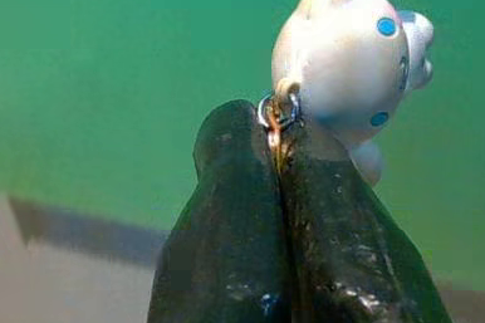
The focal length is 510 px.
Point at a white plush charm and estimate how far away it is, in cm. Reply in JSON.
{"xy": [349, 52], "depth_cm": 9.4}
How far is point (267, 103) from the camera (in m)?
0.094
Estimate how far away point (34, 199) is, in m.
0.406
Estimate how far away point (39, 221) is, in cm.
42.6
